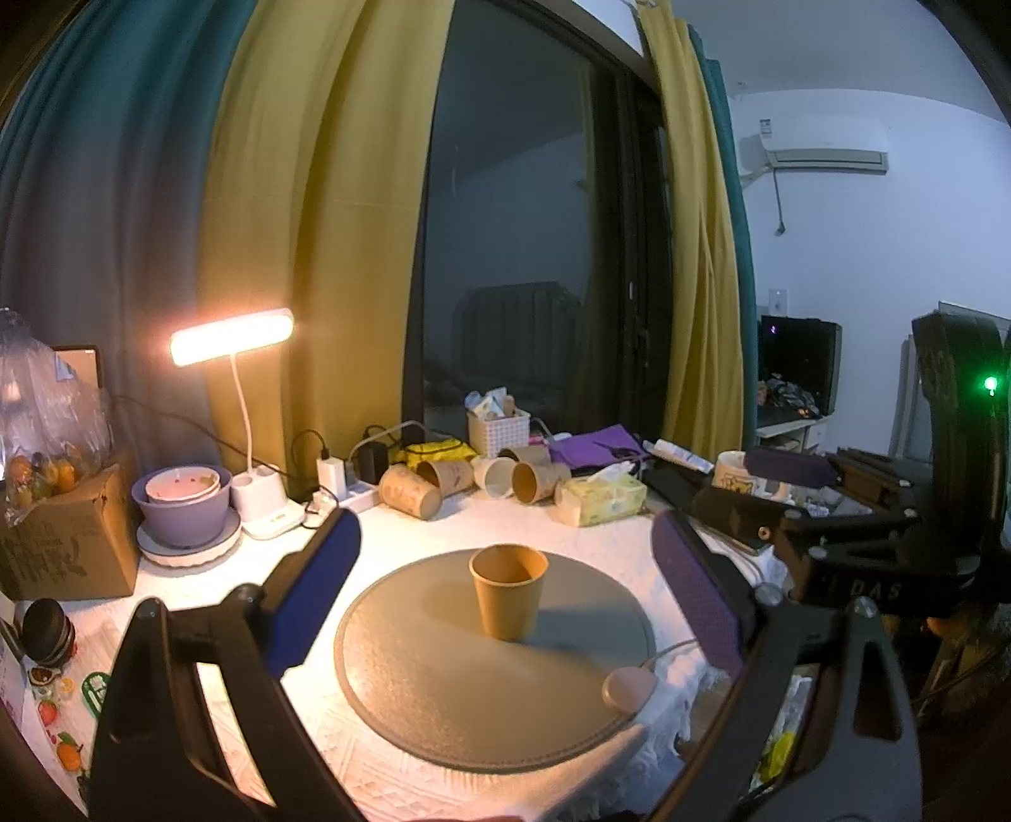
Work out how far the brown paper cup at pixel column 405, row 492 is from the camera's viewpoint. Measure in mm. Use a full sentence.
The brown paper cup at pixel column 405, row 492 appears at a camera distance of 561 mm.
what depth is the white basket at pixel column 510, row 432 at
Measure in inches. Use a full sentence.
The distance between the lens and the white basket at pixel column 510, row 432 is 28.8 in.
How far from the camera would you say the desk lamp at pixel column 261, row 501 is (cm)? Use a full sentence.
The depth of the desk lamp at pixel column 261, row 501 is 48.7 cm.
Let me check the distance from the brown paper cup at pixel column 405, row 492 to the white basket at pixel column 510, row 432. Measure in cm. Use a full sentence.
The white basket at pixel column 510, row 432 lies at a distance from the brown paper cup at pixel column 405, row 492 of about 24.9 cm.
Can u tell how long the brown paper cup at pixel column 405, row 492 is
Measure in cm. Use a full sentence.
The object referred to as the brown paper cup at pixel column 405, row 492 is roughly 10.1 cm long.
